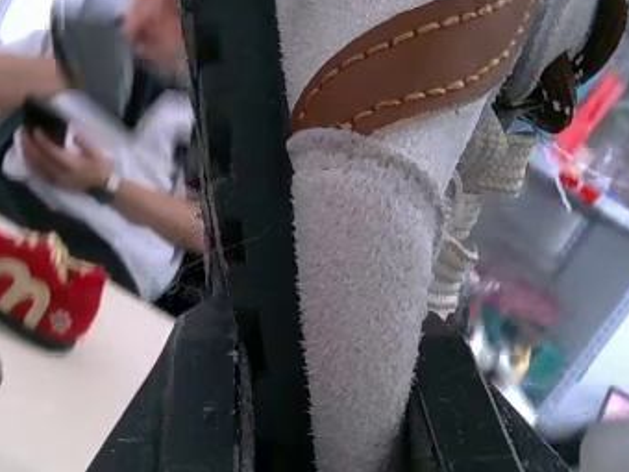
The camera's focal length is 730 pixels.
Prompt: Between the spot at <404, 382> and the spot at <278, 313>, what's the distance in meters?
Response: Approx. 0.014 metres.

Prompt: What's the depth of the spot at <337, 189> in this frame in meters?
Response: Approx. 0.077 metres.

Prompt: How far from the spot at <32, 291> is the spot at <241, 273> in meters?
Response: Approx. 0.495 metres.

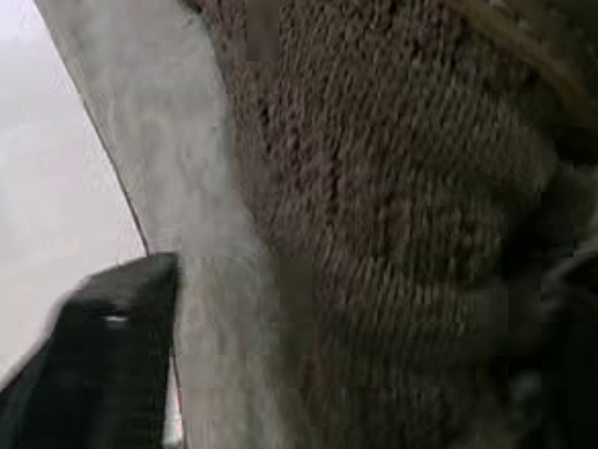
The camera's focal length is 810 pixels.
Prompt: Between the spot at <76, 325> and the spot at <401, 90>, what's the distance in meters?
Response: Approx. 0.040 metres.

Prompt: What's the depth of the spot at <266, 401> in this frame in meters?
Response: Approx. 0.110 metres.

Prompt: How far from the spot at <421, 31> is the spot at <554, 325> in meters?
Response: Approx. 0.037 metres.

